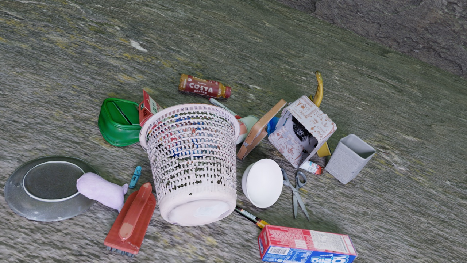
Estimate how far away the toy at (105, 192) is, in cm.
68.4
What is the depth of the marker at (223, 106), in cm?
109.8
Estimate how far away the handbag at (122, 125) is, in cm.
86.6
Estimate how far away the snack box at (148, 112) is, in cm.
85.5
